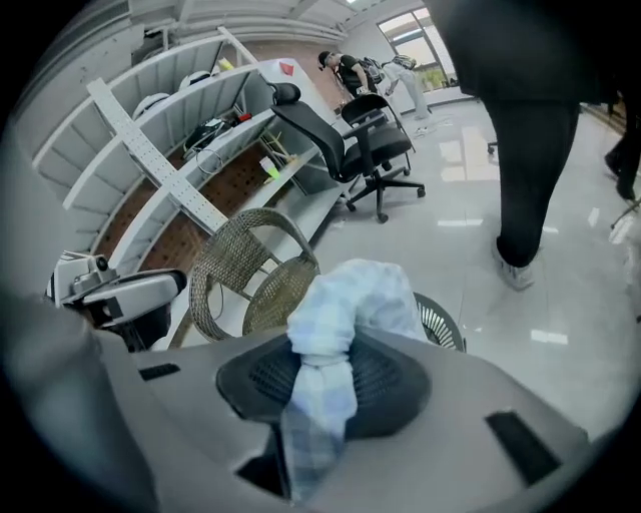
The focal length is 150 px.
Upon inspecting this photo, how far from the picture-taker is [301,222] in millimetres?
1311

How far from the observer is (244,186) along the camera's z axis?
133.5cm

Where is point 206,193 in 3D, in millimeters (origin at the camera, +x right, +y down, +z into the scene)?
(-1060, -528, 1092)

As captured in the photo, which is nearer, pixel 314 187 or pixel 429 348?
pixel 429 348

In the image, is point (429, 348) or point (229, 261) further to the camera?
point (229, 261)

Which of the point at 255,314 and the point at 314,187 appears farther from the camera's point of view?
the point at 314,187

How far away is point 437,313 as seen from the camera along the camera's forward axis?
13.61 inches

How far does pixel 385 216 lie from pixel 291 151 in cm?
111.2

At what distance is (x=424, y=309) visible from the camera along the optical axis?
40.1 centimetres

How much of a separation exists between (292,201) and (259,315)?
1424 mm

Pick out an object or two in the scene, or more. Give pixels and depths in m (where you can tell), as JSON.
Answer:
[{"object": "basket", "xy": [443, 324], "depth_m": 0.338}, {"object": "cloth", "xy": [351, 300]}]

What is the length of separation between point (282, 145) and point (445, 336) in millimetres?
1806

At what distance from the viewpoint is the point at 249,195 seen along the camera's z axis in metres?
1.385

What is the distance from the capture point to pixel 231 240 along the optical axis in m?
0.621

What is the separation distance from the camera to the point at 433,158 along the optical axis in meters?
1.141

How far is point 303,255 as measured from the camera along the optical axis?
0.618 meters

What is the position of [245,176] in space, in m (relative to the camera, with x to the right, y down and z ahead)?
(-0.804, -0.768, 1.324)

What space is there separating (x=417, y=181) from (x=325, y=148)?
81.1 cm
